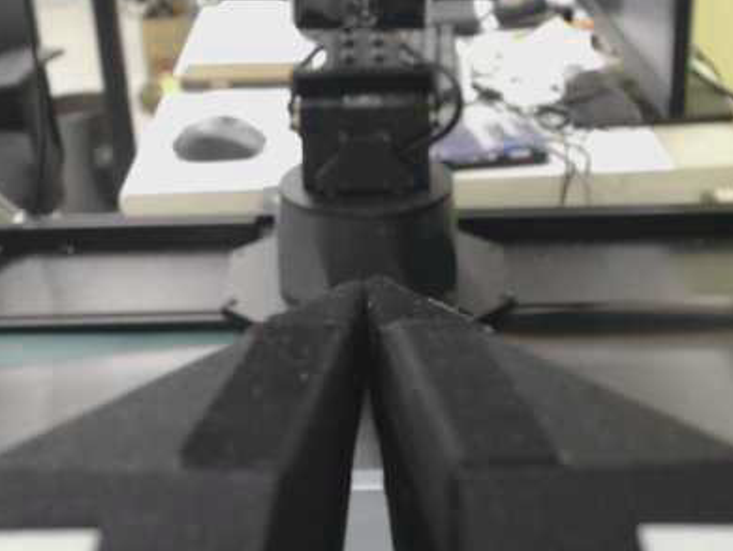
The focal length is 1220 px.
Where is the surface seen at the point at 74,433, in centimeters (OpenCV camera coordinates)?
(-2.3, 1.2, 9.4)

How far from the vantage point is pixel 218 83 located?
1.347 m

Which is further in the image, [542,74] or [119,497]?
[542,74]

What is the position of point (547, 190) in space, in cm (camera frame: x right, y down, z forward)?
(16.6, -7.8, 112.4)

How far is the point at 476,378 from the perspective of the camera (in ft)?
0.357

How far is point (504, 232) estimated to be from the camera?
0.905 metres

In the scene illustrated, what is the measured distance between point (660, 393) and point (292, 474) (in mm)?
641

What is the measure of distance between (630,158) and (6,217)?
57.5cm

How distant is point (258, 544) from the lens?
81 mm

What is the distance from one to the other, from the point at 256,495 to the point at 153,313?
71.2 cm

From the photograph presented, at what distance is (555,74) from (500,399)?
130.1 centimetres

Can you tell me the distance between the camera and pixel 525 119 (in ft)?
4.083

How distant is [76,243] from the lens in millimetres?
890

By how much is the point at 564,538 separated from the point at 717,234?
2.788 feet

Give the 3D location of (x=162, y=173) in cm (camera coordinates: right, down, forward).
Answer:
(-18.7, -9.3, 111.6)

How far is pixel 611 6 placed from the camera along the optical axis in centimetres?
126.0

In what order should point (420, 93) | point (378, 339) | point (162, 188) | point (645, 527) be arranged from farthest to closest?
point (162, 188) → point (420, 93) → point (378, 339) → point (645, 527)

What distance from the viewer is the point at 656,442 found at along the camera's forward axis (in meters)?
0.091

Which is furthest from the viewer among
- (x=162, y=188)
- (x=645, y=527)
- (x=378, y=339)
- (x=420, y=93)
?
(x=162, y=188)

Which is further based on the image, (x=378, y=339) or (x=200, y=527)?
(x=378, y=339)

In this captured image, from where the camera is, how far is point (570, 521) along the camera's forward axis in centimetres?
8.0

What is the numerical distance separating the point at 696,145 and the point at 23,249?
64.5 centimetres
